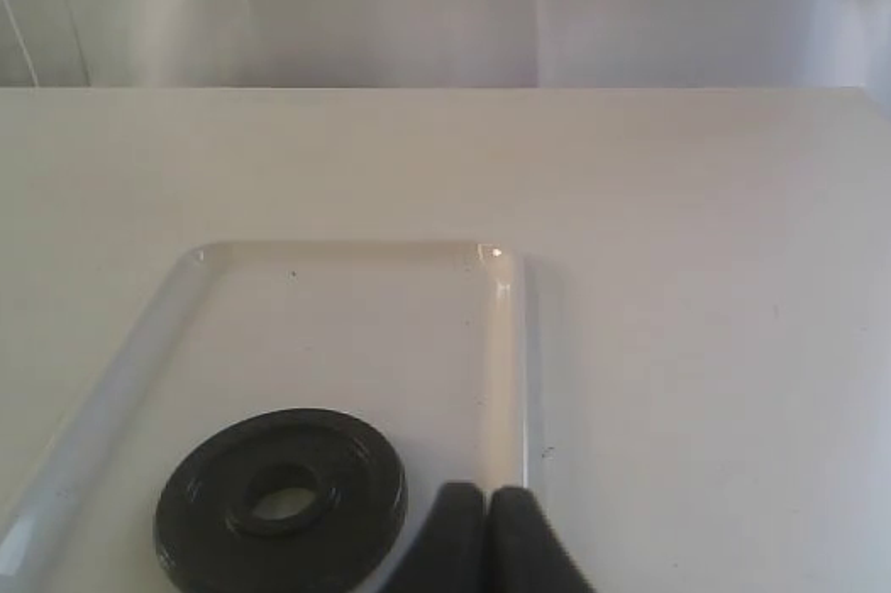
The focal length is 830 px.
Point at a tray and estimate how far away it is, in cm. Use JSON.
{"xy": [392, 334], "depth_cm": 42.7}
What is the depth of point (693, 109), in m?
0.646
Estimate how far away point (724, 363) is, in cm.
40.1
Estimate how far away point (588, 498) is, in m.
0.336
